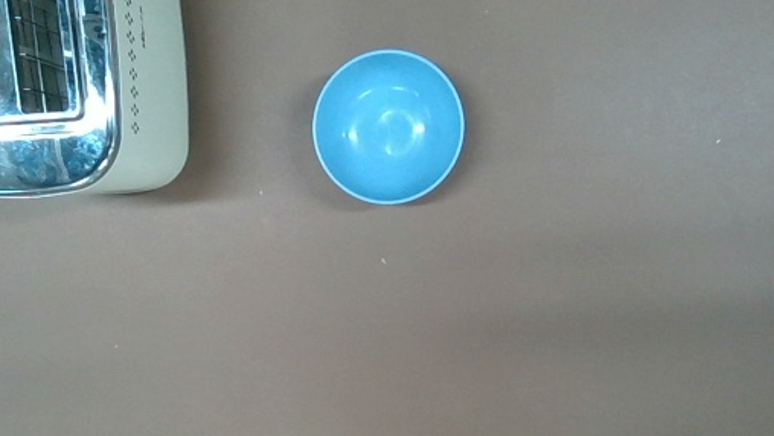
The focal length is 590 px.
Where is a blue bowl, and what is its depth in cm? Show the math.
Location: (387, 125)
Endpoints: (388, 51), (388, 203)
Size in the image = 203 - 51 = 152 px
Real size: about 13.6 cm
Depth = focal length * real size / size in the image = 590 * 13.6 / 152 = 52.8 cm
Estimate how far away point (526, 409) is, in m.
0.616
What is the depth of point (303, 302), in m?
0.610
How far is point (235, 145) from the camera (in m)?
0.589
